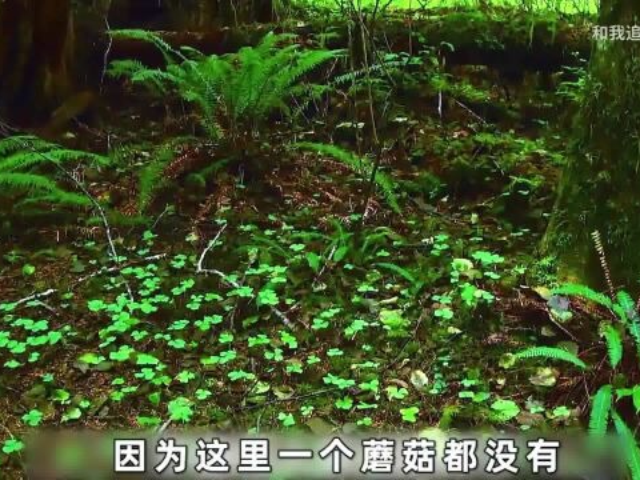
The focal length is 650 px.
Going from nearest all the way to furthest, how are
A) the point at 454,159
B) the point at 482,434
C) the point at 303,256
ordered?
1. the point at 482,434
2. the point at 303,256
3. the point at 454,159

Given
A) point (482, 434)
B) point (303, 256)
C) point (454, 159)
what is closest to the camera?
point (482, 434)

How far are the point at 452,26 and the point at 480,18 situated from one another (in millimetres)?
238

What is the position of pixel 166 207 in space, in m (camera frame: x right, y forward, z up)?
(-1.00, 4.25, 0.21)

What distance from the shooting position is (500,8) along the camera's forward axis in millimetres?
5633

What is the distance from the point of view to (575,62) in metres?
5.11

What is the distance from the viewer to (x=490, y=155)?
4.39 m

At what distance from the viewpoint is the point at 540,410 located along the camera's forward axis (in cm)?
272

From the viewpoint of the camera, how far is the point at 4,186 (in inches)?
165

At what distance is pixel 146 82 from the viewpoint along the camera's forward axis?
16.6ft

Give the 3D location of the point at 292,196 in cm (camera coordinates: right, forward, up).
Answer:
(-18, 433, 29)

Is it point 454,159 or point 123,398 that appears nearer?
point 123,398

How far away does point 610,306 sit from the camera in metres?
2.74

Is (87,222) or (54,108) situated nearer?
(87,222)

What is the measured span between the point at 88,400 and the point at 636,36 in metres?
2.90

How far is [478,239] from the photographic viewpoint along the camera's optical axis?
3750mm

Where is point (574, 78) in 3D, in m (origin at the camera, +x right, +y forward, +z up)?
(1.98, 5.04, 1.26)

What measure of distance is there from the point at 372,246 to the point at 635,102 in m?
1.54

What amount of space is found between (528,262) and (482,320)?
55 cm

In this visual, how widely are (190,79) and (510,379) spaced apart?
2987mm

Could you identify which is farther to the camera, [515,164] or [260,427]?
[515,164]

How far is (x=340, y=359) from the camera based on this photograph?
120 inches

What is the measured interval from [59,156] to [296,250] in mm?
1787
